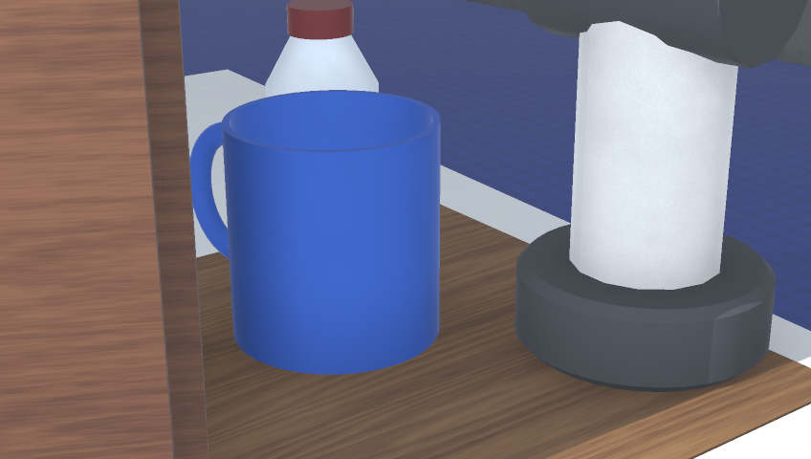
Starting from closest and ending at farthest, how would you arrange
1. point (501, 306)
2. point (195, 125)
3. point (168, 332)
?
point (168, 332) → point (501, 306) → point (195, 125)

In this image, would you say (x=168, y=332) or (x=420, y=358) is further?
(x=420, y=358)

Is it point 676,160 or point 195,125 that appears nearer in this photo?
point 676,160

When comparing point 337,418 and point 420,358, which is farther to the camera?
point 420,358

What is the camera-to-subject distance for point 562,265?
0.53 m

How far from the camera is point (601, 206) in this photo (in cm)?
50.8

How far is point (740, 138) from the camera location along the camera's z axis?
290.0cm

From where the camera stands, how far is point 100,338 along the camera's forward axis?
1.152 feet

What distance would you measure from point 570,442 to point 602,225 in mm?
88

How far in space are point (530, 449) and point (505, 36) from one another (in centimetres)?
342.9

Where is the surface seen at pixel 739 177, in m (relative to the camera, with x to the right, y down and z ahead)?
(0.674, -0.105, 2.654)

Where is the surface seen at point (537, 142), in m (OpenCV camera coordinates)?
(0.289, -0.189, 2.872)

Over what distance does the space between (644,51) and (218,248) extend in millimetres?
212

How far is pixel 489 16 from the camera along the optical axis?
4083mm

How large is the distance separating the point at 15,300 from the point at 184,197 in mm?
51

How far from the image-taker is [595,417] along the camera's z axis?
0.49 meters

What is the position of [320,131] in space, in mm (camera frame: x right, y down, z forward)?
(-37, -43, 571)

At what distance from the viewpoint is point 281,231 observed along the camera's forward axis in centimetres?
50.2

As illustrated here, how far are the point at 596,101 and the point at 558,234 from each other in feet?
0.28

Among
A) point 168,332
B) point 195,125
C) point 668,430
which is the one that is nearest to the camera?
point 168,332

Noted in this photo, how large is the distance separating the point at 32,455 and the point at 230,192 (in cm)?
18.0

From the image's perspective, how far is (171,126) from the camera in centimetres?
34.9

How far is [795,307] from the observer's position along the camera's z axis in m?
2.07
